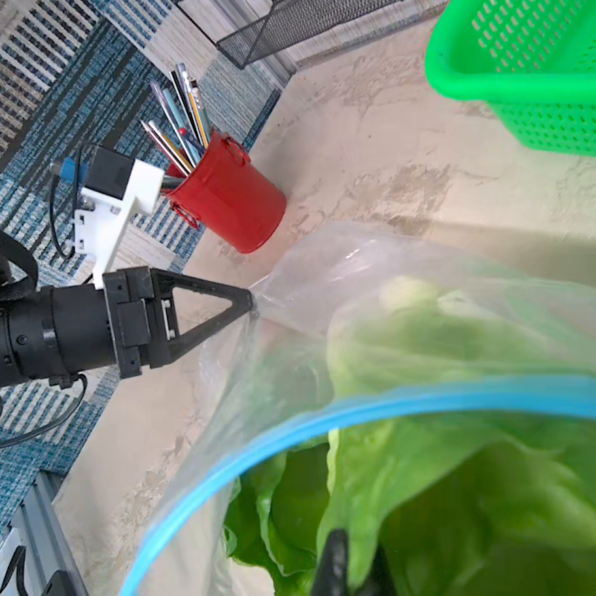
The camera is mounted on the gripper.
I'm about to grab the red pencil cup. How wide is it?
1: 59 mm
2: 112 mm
2
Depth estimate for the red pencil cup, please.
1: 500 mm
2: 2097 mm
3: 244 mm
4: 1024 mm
1
